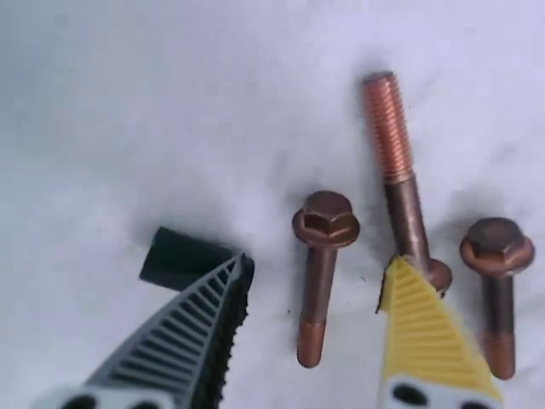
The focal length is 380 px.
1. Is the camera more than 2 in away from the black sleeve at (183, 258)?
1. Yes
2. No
1. Yes
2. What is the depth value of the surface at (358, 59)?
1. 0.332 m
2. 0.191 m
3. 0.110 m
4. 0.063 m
3. 0.110 m
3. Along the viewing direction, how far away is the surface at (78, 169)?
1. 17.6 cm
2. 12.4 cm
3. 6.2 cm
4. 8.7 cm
2. 12.4 cm
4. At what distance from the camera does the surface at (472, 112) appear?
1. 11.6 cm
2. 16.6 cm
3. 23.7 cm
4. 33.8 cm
1. 11.6 cm
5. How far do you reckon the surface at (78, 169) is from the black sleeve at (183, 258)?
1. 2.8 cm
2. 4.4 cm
2. 4.4 cm
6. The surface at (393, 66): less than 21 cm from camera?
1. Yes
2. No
1. Yes
